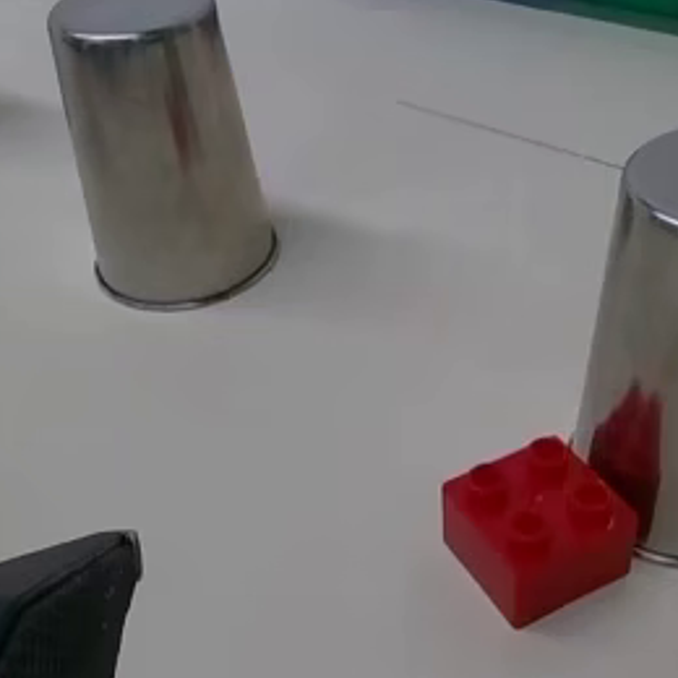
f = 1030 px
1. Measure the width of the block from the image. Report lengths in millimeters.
36 mm
